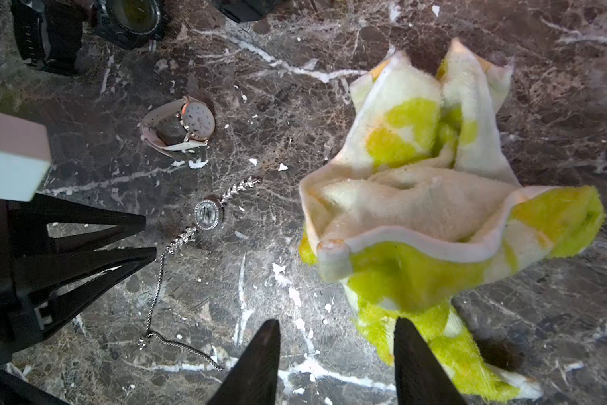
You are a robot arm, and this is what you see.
Your fingertips get to the white-strapped watch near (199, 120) if you move the hand one hundred seventeen millimetres to the left, twenty-seven millimetres up and one hundred sixty-two millimetres forward.
To line the gripper up with the crumpled yellow-and-white cloth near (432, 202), it should move forty-six millimetres to the right and twenty-one millimetres up.
Only counting the approach direction, the crumpled yellow-and-white cloth is forward of the fingertip plane by forty-eight millimetres.
